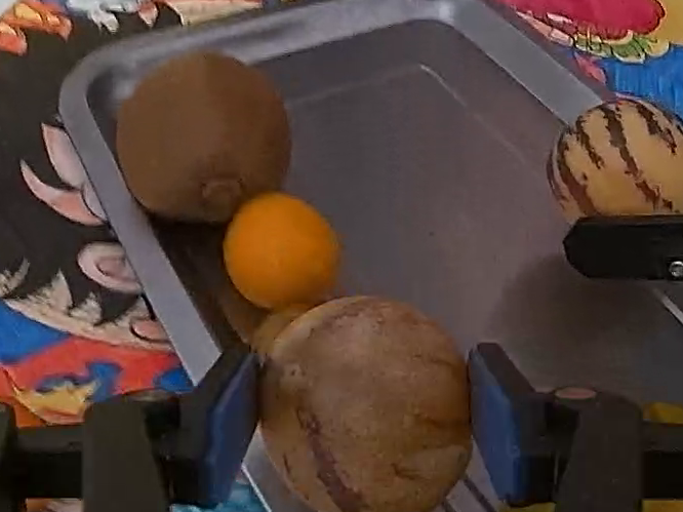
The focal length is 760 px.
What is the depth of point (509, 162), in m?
0.290
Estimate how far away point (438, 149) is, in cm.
29.0
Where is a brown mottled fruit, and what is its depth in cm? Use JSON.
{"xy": [364, 395], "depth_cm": 13.9}
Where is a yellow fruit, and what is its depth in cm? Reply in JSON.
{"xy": [279, 242], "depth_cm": 21.0}
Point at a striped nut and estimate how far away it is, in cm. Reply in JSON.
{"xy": [626, 158], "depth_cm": 20.8}
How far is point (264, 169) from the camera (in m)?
0.230
